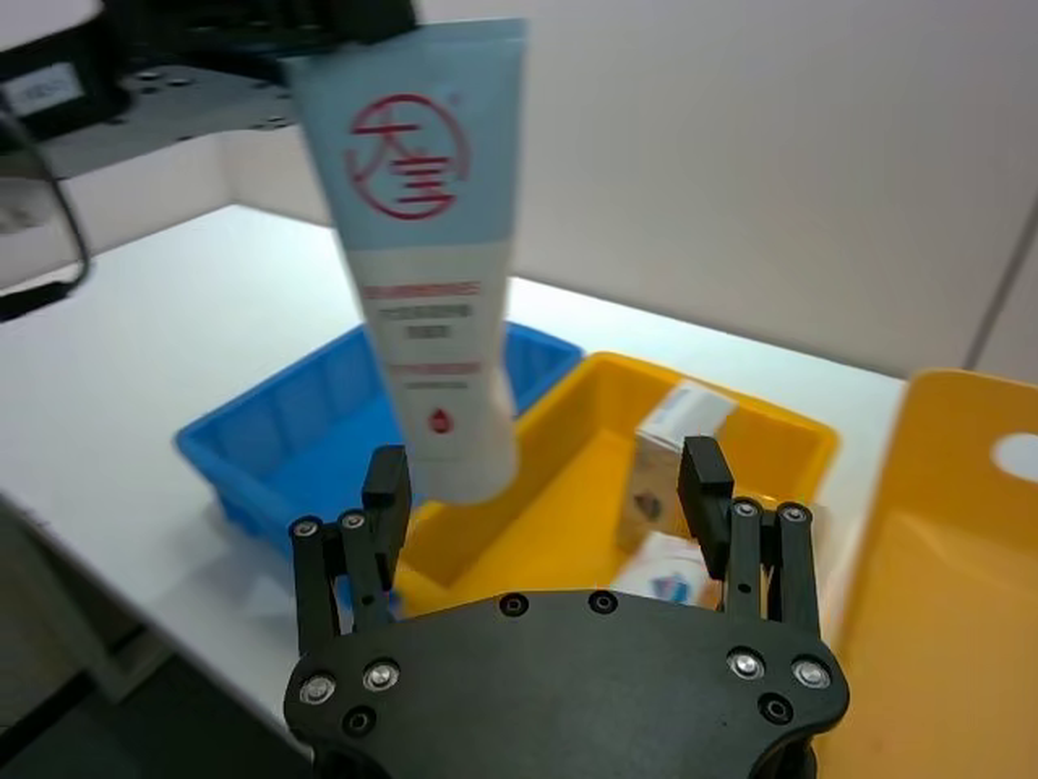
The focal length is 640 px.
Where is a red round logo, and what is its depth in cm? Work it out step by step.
Position in the image: (409, 146)
Endpoints: (407, 94), (407, 219)
Size in the image = 219 − 94 = 125 px
Physical size ≈ 3.7 cm
Distance from the camera = focal length × physical size / size in the image = 640 × 3.7 / 125 = 18.9 cm
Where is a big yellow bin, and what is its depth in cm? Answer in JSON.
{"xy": [938, 636], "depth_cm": 36.1}
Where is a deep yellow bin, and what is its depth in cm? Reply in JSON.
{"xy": [542, 536], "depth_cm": 42.4}
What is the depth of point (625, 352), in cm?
60.4
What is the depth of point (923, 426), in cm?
38.8
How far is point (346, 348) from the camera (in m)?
0.51
